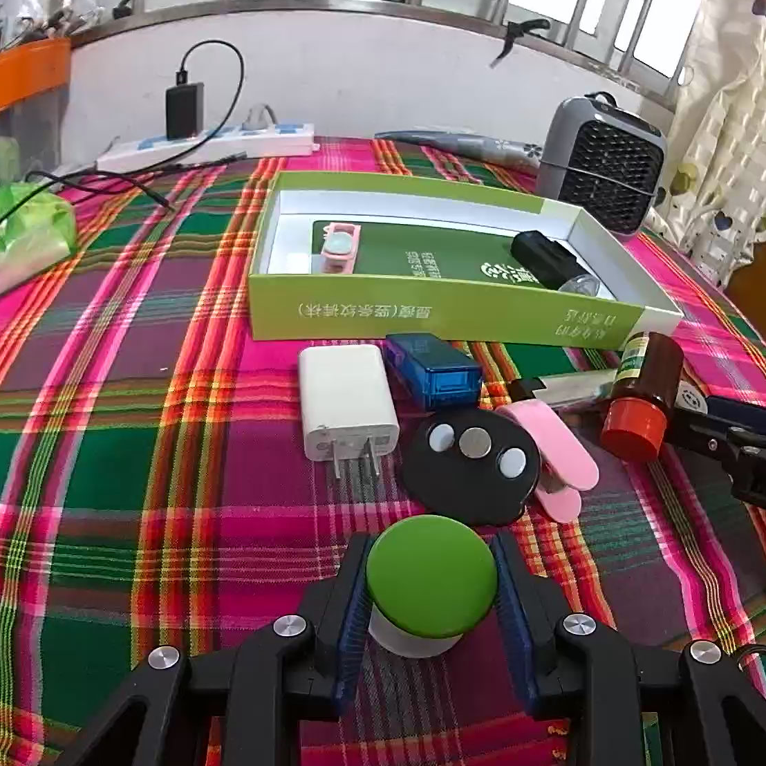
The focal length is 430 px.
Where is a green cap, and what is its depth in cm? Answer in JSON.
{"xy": [431, 576], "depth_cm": 10.0}
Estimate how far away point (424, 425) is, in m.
0.151
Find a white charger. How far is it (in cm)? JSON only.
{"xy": [347, 411], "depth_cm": 14.0}
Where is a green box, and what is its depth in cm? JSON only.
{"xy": [293, 302], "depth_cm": 16.6}
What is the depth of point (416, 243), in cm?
26.1
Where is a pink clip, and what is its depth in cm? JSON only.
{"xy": [570, 471], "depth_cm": 13.8}
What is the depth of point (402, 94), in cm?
50.2
